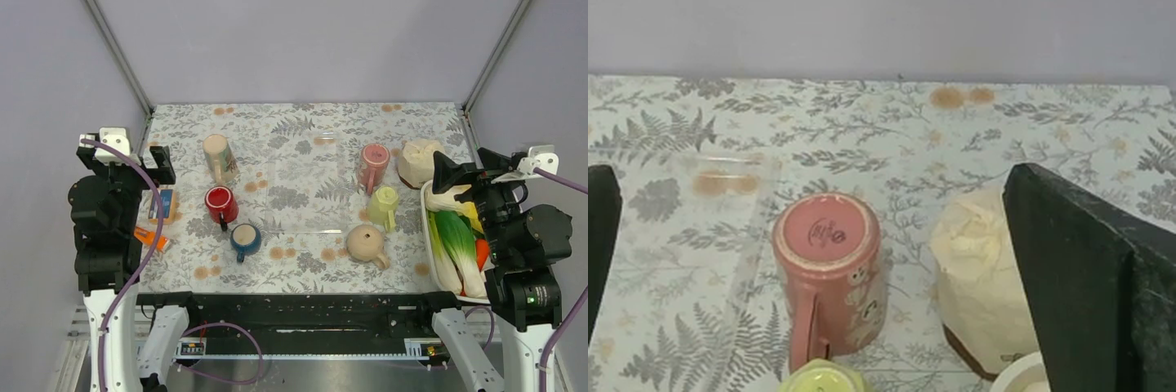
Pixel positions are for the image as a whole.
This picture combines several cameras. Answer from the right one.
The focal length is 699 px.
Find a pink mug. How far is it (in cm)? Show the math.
Location: (830, 269)
Endpoints: (784, 284), (883, 269)
Size in pixels = sqrt((883 - 784)^2 + (284 - 269)^2) = 100 px
True size ≈ 7.8 cm
Depth = focal length * true size / size in pixels = 699 * 7.8 / 100 = 54.5 cm
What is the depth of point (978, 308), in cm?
51.0
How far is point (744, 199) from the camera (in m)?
0.737
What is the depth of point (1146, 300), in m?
0.088
